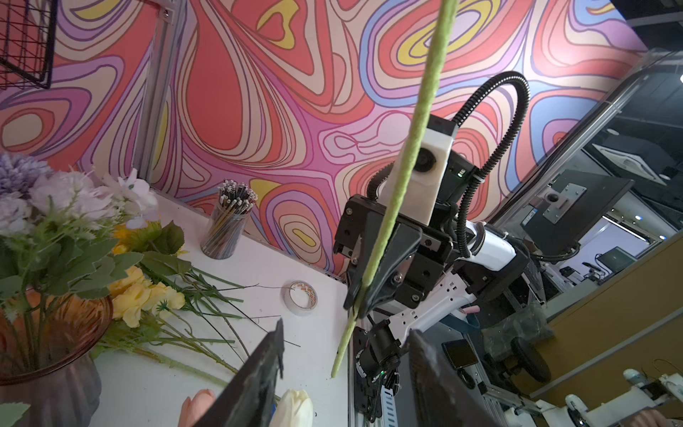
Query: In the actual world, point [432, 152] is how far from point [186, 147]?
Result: 0.738 m
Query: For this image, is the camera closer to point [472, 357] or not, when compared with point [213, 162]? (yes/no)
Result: no
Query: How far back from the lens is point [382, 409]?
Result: 0.559 m
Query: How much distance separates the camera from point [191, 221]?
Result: 0.675 m
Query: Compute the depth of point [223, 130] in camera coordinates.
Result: 0.666 m
